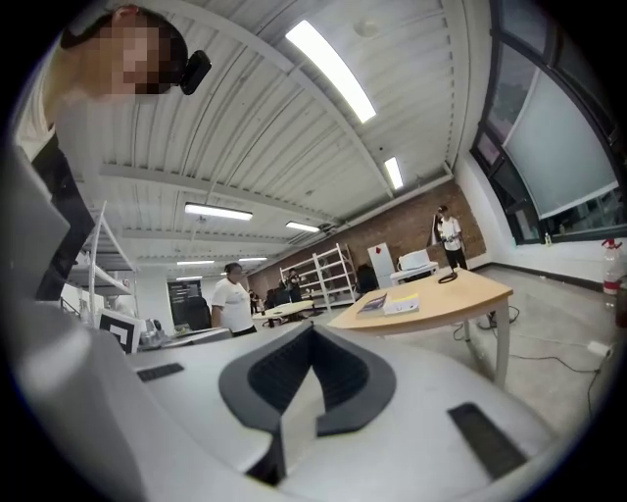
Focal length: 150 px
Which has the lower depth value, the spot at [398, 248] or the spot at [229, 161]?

spot at [229, 161]

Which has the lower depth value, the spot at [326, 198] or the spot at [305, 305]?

spot at [305, 305]

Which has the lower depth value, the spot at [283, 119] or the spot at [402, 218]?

spot at [283, 119]

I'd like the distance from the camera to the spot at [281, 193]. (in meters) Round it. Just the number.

2.9

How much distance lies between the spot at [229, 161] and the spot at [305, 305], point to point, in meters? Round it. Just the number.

2.4

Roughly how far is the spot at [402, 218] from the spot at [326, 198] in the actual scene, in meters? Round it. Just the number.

2.4

